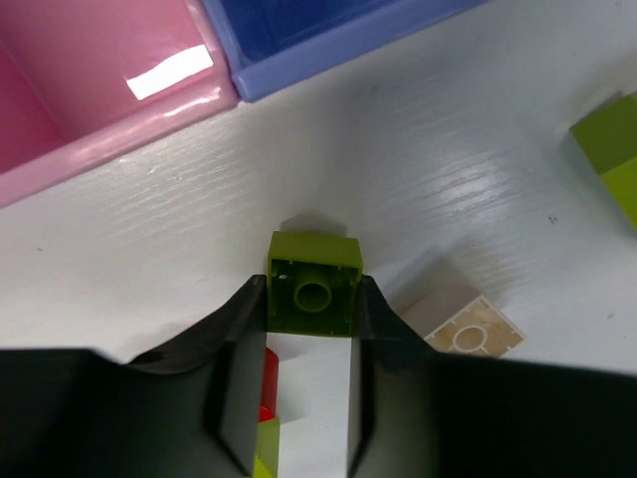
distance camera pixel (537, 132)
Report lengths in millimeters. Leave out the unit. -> 134
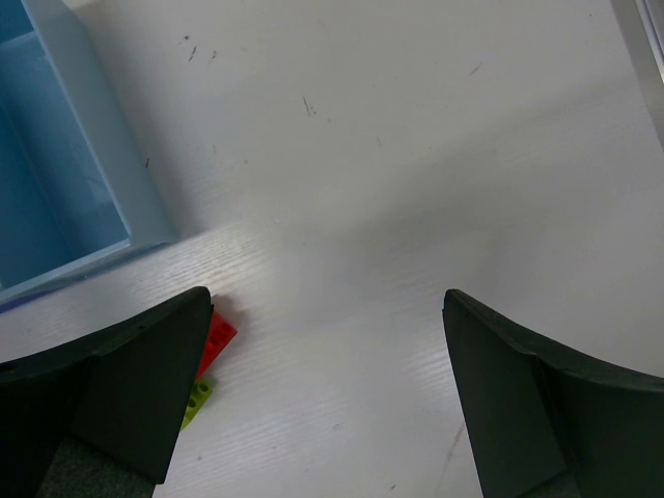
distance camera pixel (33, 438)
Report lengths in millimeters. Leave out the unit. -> 66
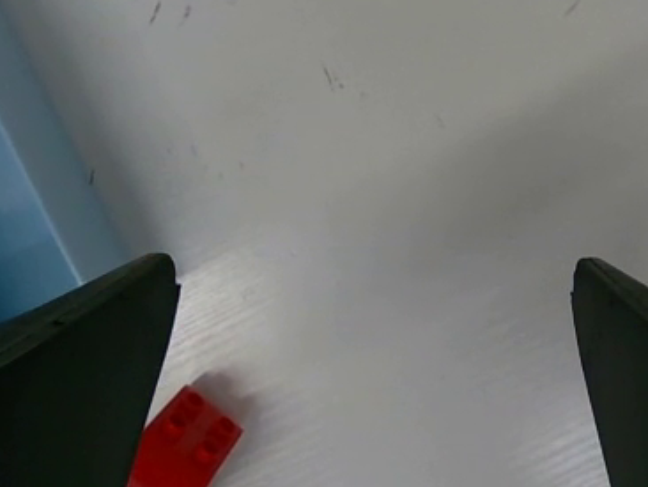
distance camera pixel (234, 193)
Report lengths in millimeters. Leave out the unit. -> 322
